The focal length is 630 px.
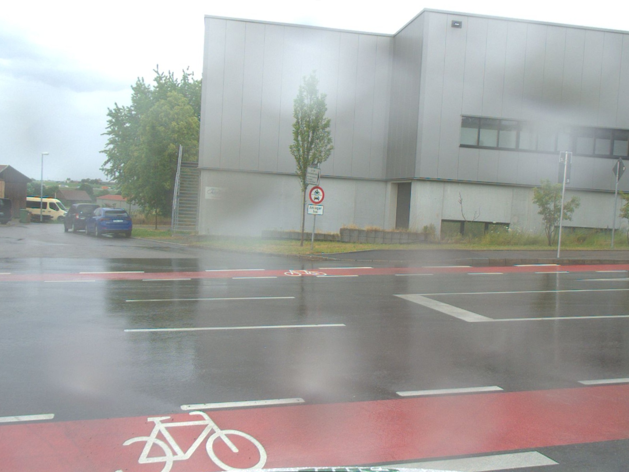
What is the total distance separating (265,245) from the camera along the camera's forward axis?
25.3m

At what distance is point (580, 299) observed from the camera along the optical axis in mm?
12108

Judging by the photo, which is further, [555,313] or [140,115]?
[140,115]

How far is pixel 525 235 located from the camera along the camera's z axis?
2621cm

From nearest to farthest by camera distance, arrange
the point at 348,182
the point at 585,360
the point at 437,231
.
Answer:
the point at 585,360, the point at 437,231, the point at 348,182

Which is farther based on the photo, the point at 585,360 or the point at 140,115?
the point at 140,115

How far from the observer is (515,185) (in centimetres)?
3058

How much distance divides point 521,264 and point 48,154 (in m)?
49.0

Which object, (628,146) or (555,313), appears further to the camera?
(628,146)

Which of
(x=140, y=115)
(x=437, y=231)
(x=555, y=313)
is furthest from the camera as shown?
(x=140, y=115)

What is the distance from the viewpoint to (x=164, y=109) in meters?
60.1

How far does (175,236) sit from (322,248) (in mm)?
12920

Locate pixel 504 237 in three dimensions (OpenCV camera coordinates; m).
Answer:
(7.72, 0.05, 25.84)

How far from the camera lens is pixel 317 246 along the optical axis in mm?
24724

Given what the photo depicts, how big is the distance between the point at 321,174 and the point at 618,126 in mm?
14957

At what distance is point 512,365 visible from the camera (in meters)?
6.96

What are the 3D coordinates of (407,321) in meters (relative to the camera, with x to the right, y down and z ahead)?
(1.40, 1.22, 9.49)

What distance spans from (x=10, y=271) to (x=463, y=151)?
2102 centimetres

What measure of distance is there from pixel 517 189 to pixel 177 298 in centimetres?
2329

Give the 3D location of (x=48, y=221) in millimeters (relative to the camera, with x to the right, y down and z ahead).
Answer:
(-24980, -1274, 59770)

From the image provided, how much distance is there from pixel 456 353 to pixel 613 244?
68.5 feet

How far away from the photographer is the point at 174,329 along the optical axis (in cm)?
841

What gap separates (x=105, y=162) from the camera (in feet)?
247
